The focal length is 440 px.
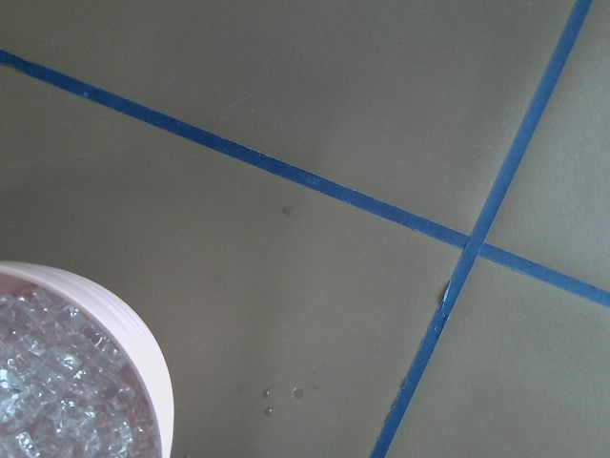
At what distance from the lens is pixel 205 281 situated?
0.316 meters

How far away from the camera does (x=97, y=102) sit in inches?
12.00

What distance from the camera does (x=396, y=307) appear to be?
31.3 cm

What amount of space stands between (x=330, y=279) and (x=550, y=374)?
0.171 metres

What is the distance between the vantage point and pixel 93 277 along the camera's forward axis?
0.319 m

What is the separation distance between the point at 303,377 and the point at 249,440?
0.064 meters

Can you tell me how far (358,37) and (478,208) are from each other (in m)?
0.141

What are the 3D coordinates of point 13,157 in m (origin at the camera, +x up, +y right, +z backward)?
(0.049, -0.207, -0.311)

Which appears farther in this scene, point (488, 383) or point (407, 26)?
point (488, 383)

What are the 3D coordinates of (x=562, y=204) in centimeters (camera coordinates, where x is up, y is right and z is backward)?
(1.6, 17.5, -30.1)

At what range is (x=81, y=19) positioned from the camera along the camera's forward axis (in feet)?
0.983

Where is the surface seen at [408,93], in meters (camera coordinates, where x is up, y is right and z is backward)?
(0.091, 0.069, -0.297)

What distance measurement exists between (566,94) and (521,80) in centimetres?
3.2

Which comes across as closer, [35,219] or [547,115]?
[547,115]

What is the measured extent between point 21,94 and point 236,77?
0.152 meters

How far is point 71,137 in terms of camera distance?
1.012 feet

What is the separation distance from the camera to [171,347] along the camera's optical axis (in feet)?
1.056

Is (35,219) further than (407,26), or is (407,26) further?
(35,219)

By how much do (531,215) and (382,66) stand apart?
0.471 ft

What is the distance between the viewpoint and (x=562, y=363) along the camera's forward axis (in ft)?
1.025

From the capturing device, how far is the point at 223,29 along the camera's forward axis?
29.7 centimetres
